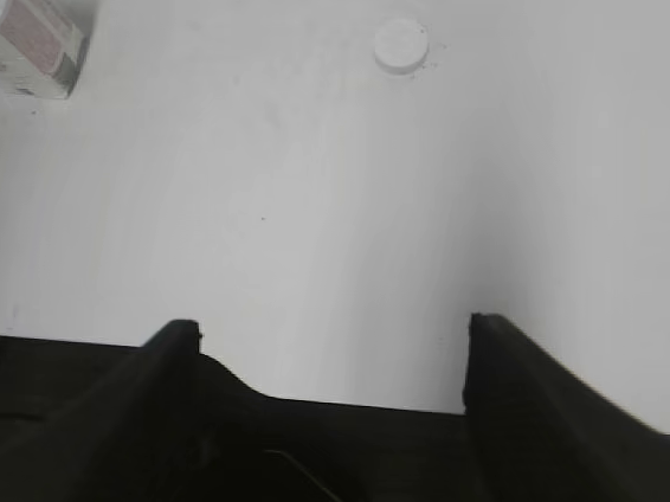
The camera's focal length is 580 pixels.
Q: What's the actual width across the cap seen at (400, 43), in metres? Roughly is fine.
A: 0.04 metres
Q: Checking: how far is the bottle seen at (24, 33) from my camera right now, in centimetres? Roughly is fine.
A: 37 centimetres
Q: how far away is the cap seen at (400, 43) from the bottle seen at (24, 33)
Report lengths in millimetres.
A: 250 millimetres
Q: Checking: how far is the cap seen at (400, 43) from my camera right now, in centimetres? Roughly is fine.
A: 42 centimetres
